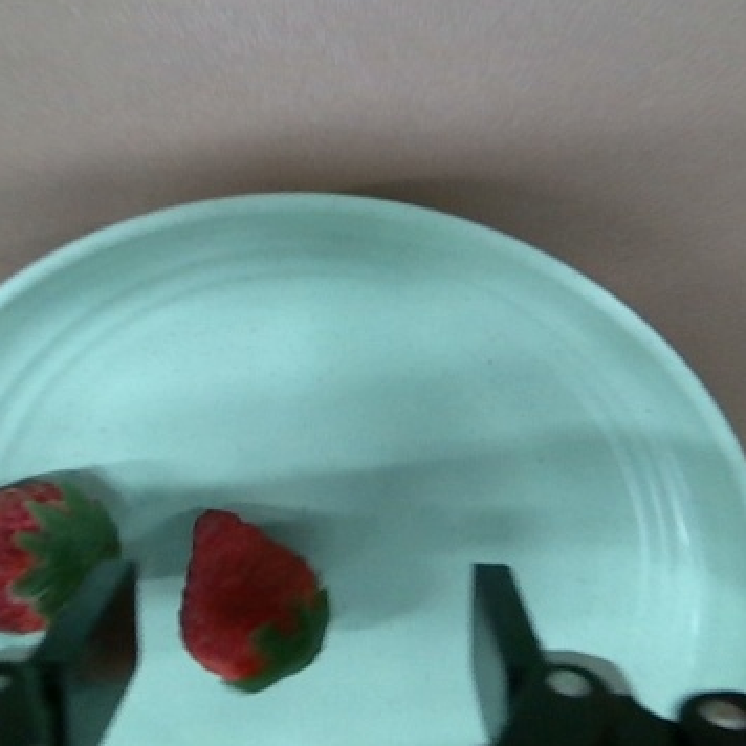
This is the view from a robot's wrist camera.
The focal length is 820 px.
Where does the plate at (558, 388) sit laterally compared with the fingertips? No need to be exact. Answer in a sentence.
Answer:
The lateral offset of the plate at (558, 388) from the gripper fingertips is 6 centimeters to the right.
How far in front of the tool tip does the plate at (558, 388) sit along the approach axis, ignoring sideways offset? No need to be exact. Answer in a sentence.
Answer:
The remaining forward travel before the fingers are even with the plate at (558, 388) is 2 centimeters.
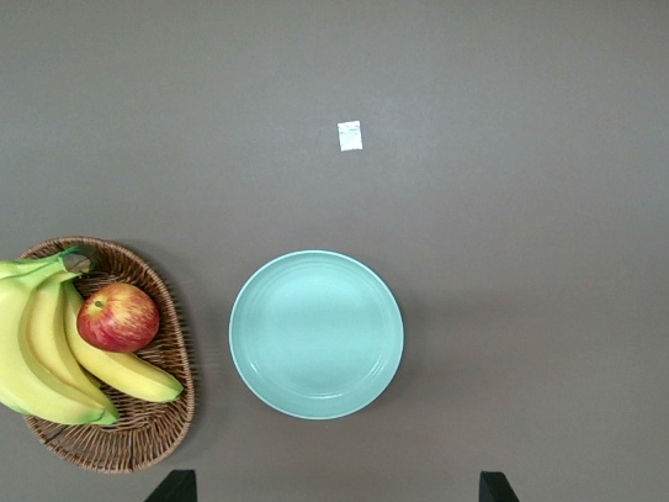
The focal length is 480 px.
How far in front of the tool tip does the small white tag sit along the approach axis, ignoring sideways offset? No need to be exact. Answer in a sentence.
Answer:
The remaining forward travel before the fingers are even with the small white tag is 38 centimeters.
